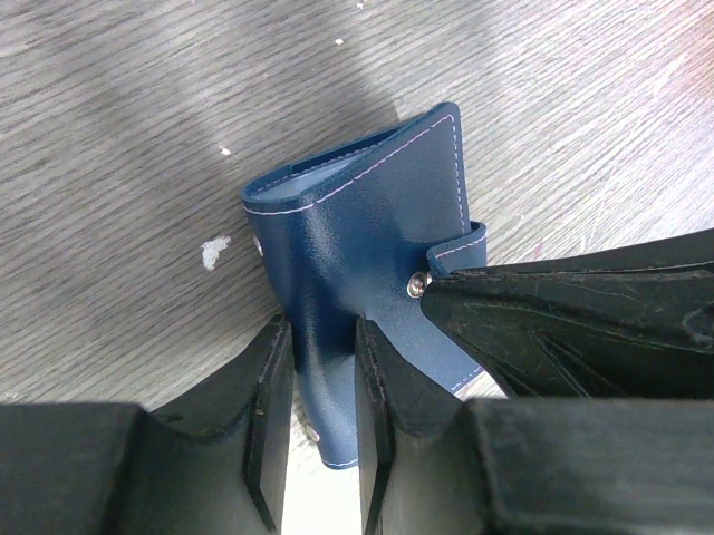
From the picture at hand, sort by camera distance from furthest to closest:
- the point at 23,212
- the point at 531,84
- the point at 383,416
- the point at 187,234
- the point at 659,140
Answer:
the point at 659,140 > the point at 531,84 > the point at 187,234 > the point at 23,212 > the point at 383,416

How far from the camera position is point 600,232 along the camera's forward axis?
248 mm

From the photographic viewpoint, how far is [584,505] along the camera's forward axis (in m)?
0.03

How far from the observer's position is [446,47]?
0.16m

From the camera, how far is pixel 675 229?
29.7 centimetres

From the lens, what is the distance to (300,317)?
13.7 cm

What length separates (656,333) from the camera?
91mm

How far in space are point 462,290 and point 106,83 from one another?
0.10m

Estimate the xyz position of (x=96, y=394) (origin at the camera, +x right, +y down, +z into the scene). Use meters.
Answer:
(-0.069, 0.034, 0.124)

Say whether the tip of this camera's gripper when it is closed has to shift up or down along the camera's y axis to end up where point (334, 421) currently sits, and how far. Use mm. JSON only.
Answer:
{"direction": "down", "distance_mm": 32}

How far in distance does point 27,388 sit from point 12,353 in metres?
0.01

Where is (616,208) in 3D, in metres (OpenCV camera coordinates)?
(0.130, -0.029, 0.249)

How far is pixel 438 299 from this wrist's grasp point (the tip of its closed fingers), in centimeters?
3.8

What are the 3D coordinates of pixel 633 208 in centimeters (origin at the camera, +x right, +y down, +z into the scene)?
(14.4, -3.1, 25.9)

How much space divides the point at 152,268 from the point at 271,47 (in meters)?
0.07

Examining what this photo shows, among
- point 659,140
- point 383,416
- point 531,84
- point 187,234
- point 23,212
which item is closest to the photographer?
point 383,416

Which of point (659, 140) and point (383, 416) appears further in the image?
point (659, 140)

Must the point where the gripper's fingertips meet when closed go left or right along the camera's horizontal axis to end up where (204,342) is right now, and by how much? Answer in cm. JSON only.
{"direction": "left", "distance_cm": 3.2}

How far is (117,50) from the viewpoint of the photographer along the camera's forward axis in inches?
4.08

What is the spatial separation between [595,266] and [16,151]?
0.13 metres

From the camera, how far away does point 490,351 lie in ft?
0.44

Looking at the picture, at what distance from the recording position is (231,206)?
0.13 metres

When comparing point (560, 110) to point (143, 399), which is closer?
point (143, 399)

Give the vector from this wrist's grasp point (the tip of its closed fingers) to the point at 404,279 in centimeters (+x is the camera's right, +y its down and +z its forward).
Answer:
(2.7, -1.5, 0.4)

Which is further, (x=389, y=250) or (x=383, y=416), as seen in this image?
(x=389, y=250)

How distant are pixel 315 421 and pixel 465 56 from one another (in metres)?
0.13
